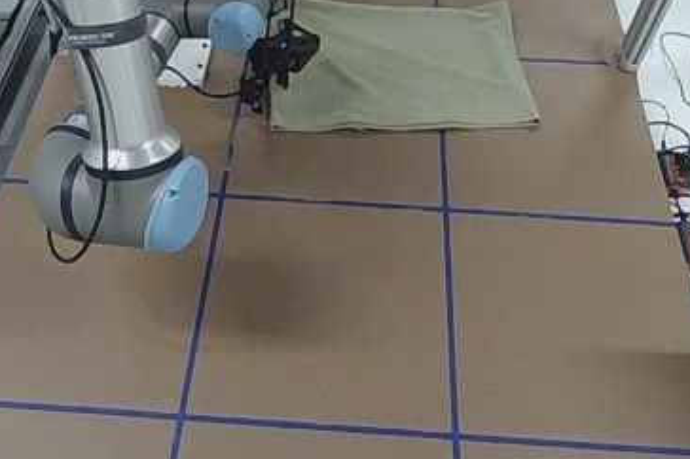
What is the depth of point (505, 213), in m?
1.232
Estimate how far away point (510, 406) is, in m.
1.031
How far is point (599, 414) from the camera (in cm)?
102.5
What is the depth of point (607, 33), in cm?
150.0
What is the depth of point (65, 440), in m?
1.000
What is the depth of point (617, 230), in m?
1.207
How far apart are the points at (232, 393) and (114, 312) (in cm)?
23.9
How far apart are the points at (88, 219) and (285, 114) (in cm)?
59.6
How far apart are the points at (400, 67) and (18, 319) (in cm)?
86.9
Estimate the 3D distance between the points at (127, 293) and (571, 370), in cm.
70.4
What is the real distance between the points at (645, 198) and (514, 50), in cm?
41.7
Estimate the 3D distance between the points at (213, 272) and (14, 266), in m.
0.330
